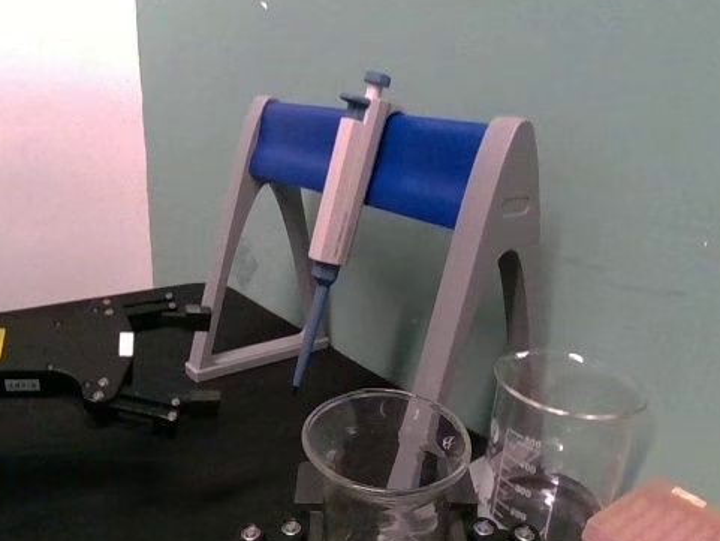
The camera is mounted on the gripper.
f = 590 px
Prompt: Depth of the spot at (370,334) from the viewer (cm)?
Response: Approximately 63.2 cm

Prompt: As seen in the photo, which lies farther from the camera: the spot at (9,307) or the spot at (400,81)?
Response: The spot at (9,307)

Prompt: Estimate the camera's range to the spot at (538,90). Use cm.
Response: Approximately 43.8 cm

Prompt: How far back from the lens is the spot at (635,188) (cm)?
Response: Approximately 39.1 cm

Prompt: What depth would a depth sensor at the camera report for the spot at (199,402) (cm)?
Response: Approximately 34.6 cm

